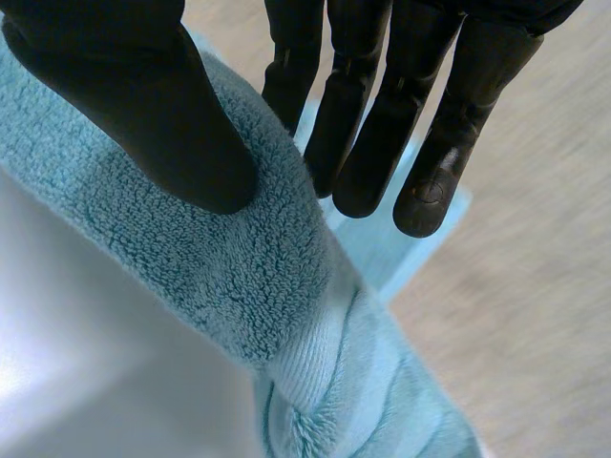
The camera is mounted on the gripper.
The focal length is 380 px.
(1) What's the spatial distance between the surface at (452, 378) and the surface at (463, 225)? A rough figure will do. Answer in a sentence.
Solution: The distance is about 23 centimeters.
(2) The surface at (585, 275) — depth? A rough figure will do. Answer in a sentence.
Solution: The camera is 48 centimeters from the surface at (585, 275).
(3) How far is the surface at (543, 343) from me, looking through this camera? A rough figure will do. Tell me briefly.
Solution: About 51 centimeters.
